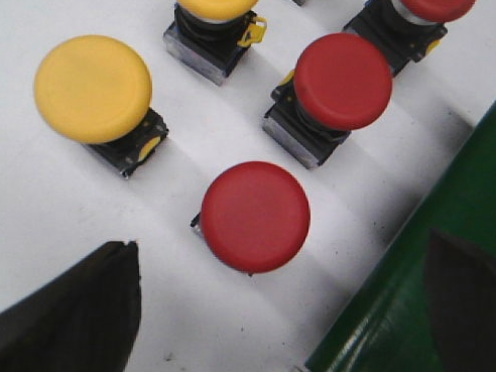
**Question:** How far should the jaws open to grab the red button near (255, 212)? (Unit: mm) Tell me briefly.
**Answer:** Looks like 37 millimetres.

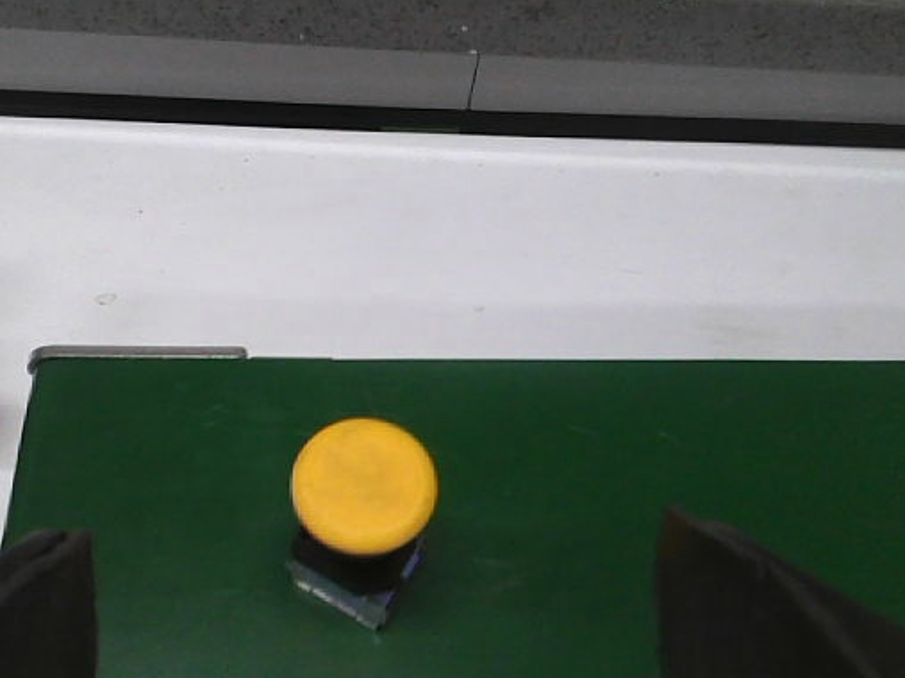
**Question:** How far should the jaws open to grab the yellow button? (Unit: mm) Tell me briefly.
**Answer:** Looks like 38 millimetres.

